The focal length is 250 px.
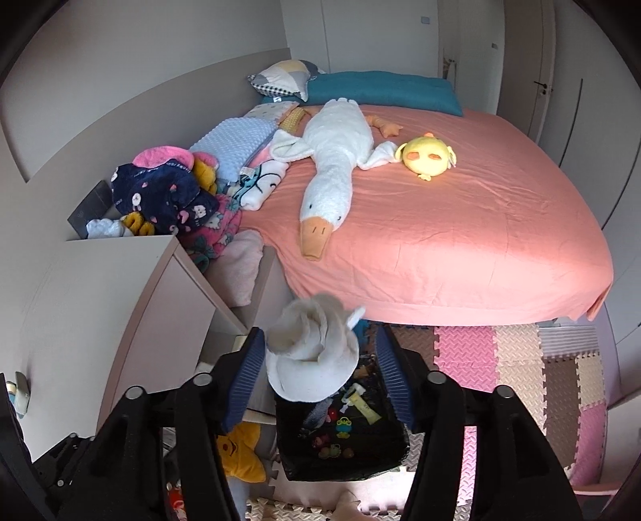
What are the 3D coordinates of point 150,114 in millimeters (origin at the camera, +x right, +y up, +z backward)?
(-620, 565, -598)

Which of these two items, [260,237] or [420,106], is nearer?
[260,237]

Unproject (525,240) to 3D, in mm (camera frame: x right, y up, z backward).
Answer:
(653, 94, -581)

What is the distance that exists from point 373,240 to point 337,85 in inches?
52.03

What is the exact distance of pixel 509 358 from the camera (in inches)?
30.17

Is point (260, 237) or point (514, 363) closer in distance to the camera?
point (260, 237)

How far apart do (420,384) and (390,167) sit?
895 mm

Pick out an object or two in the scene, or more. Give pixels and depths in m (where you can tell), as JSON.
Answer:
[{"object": "pink sheet", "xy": [461, 241], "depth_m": 0.616}, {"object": "crumpled white cloth", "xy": [313, 361]}, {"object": "yellow plush", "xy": [427, 154], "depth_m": 0.732}, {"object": "white cabinet", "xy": [100, 289]}, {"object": "bin", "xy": [341, 437], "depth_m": 0.686}, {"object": "goose plush", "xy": [333, 160], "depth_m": 0.715}]

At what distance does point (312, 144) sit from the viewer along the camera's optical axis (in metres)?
0.801

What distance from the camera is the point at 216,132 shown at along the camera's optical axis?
81.5cm

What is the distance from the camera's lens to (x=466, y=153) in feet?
2.933

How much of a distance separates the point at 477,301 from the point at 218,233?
33.13 inches

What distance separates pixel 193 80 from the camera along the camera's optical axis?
0.763 meters

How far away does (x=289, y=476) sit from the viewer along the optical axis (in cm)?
48.5

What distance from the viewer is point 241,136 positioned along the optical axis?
0.790 meters

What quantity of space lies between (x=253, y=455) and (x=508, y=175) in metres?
1.516

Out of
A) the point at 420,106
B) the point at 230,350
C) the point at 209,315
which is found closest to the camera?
the point at 209,315

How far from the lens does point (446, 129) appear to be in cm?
107.3
